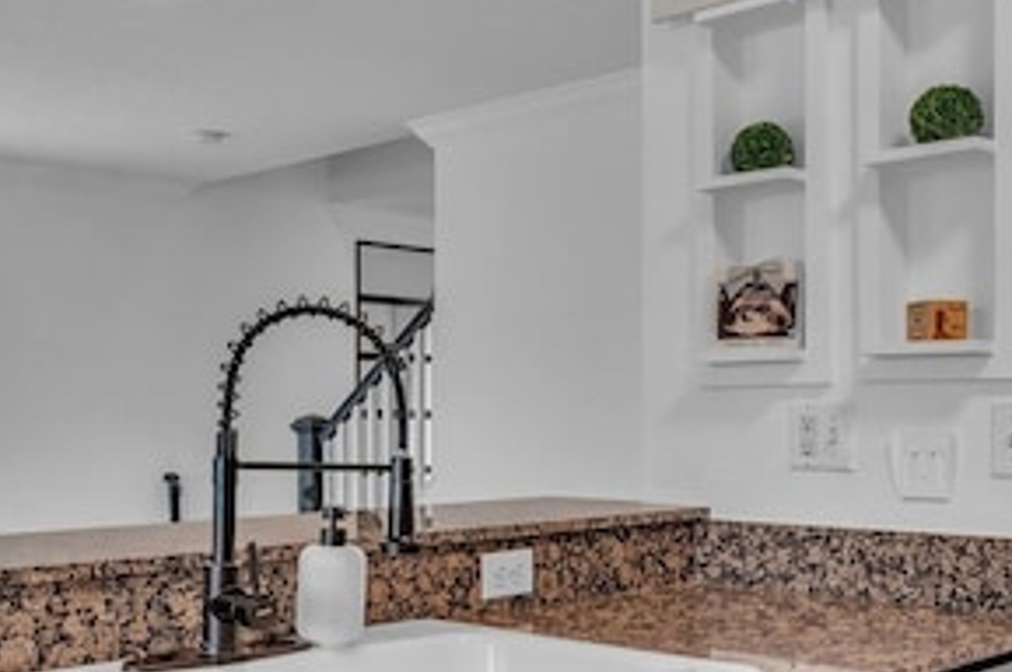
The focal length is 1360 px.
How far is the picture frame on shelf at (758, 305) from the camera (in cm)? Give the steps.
Edge pixels: (714, 300), (801, 300)
True size ≈ 14.9 cm
Size in pixels = 801 − 714 = 87 px
Distance = focal length × true size / size in pixels = 1360 × 14.9 / 87 = 232.9 cm
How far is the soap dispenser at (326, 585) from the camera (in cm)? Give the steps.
Edge pixels: (335, 506), (330, 648)
True size ≈ 18.1 cm
Size in pixels = √((335 − 330)² + (648 − 506)²) = 142 px
Distance = focal length × true size / size in pixels = 1360 × 18.1 / 142 = 173.4 cm
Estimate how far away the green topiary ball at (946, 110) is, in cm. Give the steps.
Edge pixels: (907, 116), (986, 115)
True size ≈ 12.2 cm
Size in pixels = √((986 − 907)² + (116 − 115)²) = 79 px
Distance = focal length × true size / size in pixels = 1360 × 12.2 / 79 = 210.0 cm
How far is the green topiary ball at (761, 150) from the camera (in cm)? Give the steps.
Edge pixels: (726, 154), (797, 153)
True size ≈ 12.0 cm
Size in pixels = √((797 − 726)² + (154 − 153)²) = 71 px
Distance = focal length × true size / size in pixels = 1360 × 12.0 / 71 = 229.9 cm
